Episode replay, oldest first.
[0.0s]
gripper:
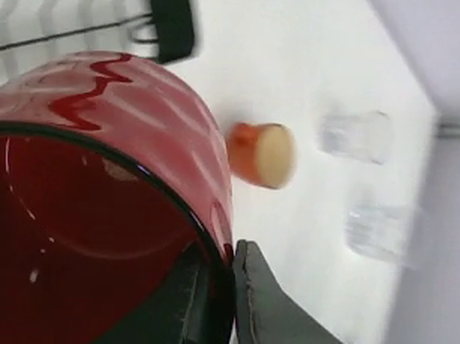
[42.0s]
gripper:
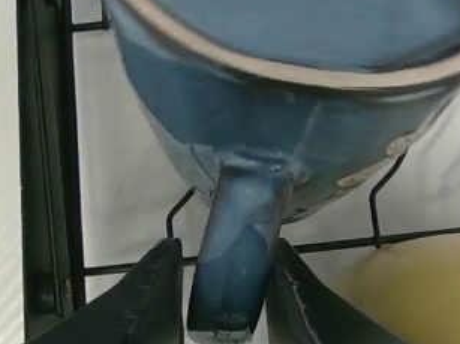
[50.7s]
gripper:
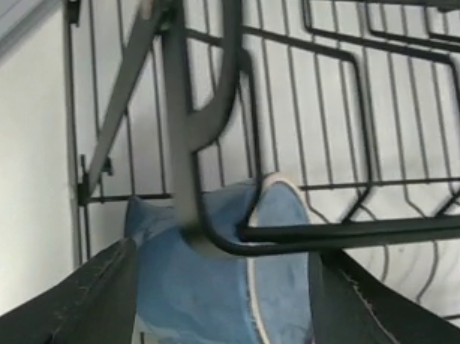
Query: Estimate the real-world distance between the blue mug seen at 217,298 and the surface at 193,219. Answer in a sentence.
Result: The 3D distance between the blue mug seen at 217,298 and the surface at 193,219 comes to 145 millimeters.
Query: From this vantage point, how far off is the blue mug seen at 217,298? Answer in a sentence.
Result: From where the picture was taken, the blue mug seen at 217,298 is about 251 millimeters away.
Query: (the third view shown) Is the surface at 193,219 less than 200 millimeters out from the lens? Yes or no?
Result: yes
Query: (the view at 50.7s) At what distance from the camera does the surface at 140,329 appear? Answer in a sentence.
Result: Along the camera's viewing axis, the surface at 140,329 is 325 millimeters out.
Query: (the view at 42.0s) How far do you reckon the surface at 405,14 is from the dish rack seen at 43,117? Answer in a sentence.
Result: The 3D distance between the surface at 405,14 and the dish rack seen at 43,117 comes to 101 millimeters.
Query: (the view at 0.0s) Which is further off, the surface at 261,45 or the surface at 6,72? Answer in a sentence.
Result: When the surface at 261,45 and the surface at 6,72 are compared by camera distance, the farther is the surface at 261,45.
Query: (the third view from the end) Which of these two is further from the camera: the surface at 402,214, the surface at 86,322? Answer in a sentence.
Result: Of the surface at 402,214 and the surface at 86,322, the more remote from the camera is the surface at 402,214.
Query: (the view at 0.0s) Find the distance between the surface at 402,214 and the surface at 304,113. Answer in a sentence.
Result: In the real scene, the surface at 402,214 and the surface at 304,113 are separated by 206 millimeters, point to point.
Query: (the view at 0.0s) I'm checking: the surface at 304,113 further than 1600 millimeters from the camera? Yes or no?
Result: no
